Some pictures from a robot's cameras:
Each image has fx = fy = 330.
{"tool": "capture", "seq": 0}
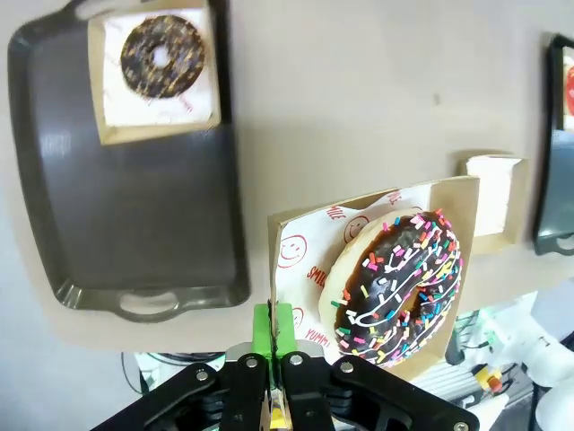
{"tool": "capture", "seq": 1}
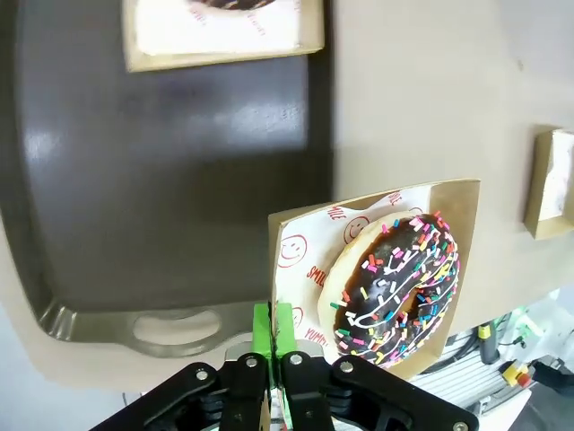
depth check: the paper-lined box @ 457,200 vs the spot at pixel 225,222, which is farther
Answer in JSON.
{"value": "spot at pixel 225,222"}
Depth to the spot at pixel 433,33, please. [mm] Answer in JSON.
{"value_mm": 257}
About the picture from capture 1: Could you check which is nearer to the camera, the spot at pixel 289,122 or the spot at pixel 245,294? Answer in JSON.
{"value": "spot at pixel 289,122"}
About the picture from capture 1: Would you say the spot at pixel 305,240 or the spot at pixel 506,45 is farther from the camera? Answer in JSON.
{"value": "spot at pixel 506,45"}
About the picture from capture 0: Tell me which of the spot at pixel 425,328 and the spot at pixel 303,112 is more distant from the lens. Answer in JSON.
{"value": "spot at pixel 303,112"}
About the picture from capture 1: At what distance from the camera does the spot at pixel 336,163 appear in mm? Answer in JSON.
{"value_mm": 282}
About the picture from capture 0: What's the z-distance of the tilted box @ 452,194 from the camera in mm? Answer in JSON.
{"value_mm": 181}
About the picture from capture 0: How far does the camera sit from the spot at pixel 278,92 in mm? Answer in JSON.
{"value_mm": 350}
